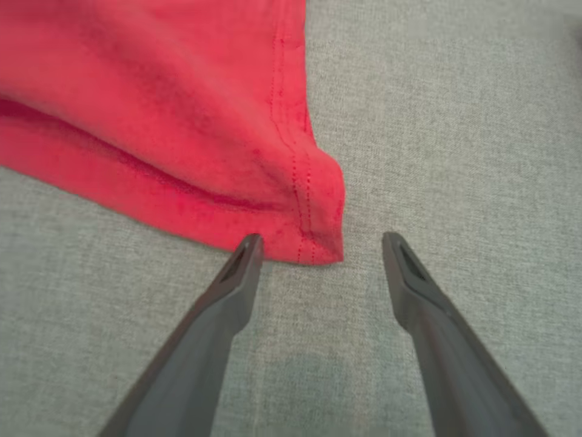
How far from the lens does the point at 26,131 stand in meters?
0.14

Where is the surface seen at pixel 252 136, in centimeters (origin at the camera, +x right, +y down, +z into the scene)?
(-1.3, -2.9, 10.7)

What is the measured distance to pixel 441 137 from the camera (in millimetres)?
149

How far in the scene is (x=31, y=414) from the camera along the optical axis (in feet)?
0.37

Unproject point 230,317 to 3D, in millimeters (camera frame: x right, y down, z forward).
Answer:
(-16, 26, 81)

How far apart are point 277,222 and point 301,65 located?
3.53 inches

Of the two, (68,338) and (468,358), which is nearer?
(468,358)

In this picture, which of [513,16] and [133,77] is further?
[513,16]

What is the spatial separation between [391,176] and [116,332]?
0.443 feet

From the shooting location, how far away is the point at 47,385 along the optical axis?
4.56 inches

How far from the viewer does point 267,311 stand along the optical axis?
12.2cm

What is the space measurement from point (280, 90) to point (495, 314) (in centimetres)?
14.2

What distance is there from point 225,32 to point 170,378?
0.15 m

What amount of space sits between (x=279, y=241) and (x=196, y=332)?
0.182 ft

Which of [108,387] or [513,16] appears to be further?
[513,16]

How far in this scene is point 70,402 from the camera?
115 millimetres

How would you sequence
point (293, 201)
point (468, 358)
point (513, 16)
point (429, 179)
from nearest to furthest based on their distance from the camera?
point (468, 358), point (293, 201), point (429, 179), point (513, 16)

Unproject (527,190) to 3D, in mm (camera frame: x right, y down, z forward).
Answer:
(120, -14, 142)

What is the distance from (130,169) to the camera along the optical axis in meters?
0.13

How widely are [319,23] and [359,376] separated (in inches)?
7.40

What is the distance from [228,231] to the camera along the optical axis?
0.405ft

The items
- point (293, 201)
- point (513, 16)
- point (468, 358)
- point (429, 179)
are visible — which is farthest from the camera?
point (513, 16)

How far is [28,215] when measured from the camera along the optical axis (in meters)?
0.13
